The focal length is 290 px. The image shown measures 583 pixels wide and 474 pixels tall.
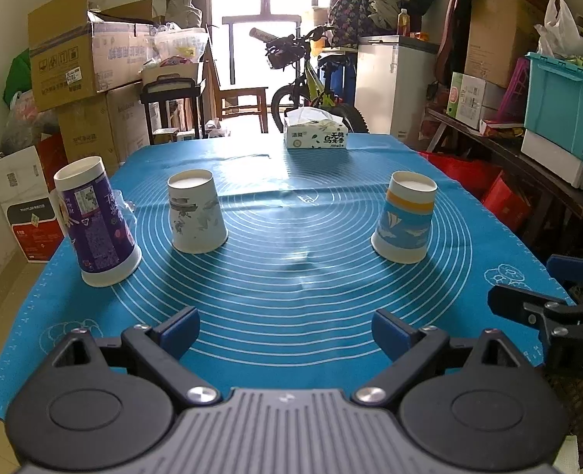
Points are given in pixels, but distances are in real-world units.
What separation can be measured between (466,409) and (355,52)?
222.2 centimetres

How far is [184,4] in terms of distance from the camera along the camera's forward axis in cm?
129.2

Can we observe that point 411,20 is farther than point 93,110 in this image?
Yes

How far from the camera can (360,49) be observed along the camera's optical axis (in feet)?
5.460

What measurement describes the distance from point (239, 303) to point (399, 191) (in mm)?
190

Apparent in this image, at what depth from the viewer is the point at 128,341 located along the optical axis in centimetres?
7.9

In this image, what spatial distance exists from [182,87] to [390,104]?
3.731 ft

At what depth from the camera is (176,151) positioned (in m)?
0.611

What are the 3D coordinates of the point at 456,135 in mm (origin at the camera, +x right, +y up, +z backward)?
(800, 498, -1173)

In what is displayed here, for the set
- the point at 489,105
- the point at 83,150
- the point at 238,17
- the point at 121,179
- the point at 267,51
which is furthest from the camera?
the point at 238,17

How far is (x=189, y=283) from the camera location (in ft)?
0.904

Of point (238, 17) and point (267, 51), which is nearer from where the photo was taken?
point (267, 51)

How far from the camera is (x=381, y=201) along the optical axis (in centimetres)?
41.9

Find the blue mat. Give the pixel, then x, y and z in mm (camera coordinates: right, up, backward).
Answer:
[287,299], at (-4, -57, -262)

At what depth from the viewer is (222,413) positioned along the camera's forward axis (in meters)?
0.052

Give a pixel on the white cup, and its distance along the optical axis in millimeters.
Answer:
[197, 212], 292 millimeters

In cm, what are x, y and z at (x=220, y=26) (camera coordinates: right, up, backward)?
(-71.0, 214.6, -228.7)

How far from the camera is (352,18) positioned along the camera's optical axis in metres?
1.629

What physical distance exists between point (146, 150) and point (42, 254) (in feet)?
2.681
